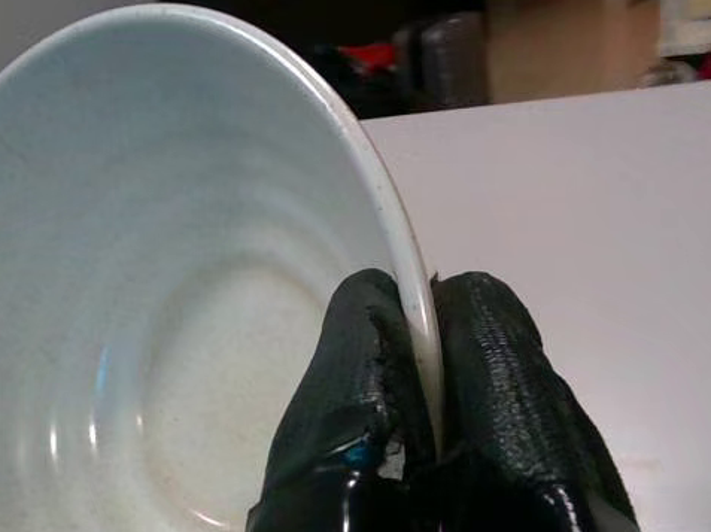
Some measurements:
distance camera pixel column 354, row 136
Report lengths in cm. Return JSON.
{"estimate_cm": 8.6}

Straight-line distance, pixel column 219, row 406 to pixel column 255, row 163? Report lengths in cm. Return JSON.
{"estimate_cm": 6.0}

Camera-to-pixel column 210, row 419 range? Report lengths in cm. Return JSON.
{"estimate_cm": 14.9}

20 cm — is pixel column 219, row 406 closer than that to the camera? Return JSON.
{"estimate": true}

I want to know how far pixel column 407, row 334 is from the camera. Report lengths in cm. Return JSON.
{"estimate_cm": 7.5}

